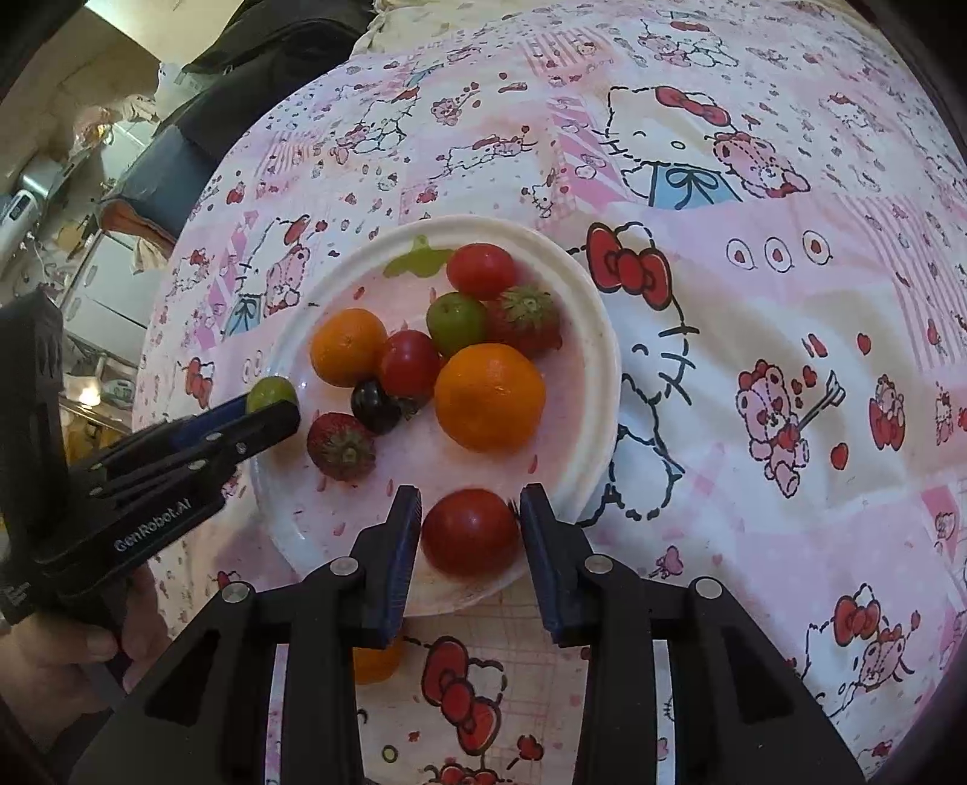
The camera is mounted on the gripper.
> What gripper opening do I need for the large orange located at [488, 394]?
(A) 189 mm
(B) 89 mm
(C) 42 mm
C
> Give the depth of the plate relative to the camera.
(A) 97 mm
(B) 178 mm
B
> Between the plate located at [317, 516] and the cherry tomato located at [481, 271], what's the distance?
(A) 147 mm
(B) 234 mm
A
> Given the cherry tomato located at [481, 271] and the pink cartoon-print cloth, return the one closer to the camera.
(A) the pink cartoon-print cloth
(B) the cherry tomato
A
